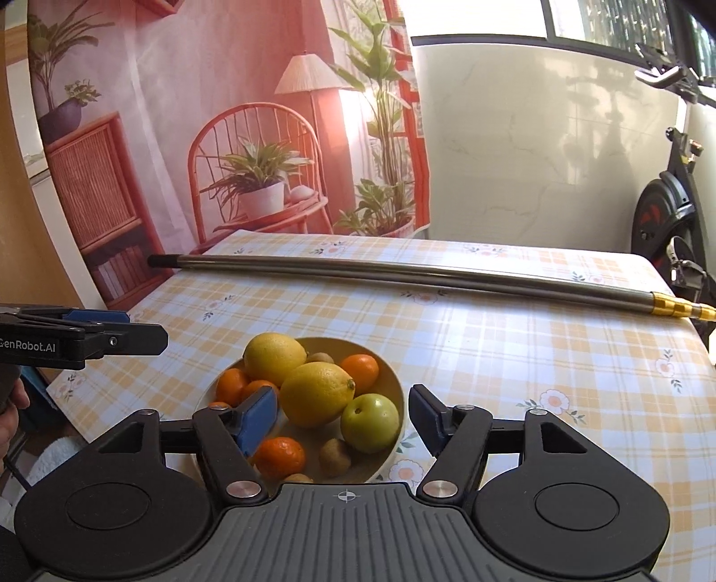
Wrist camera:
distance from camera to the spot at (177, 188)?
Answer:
I'd estimate 72.8 centimetres.
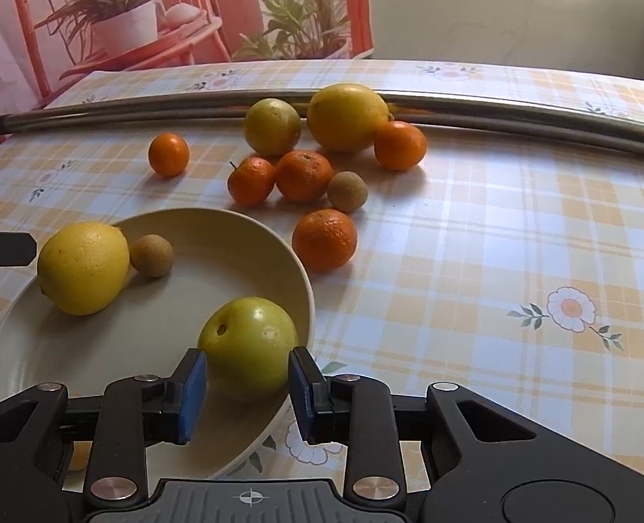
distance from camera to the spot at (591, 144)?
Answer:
I'd estimate 30.8 centimetres.
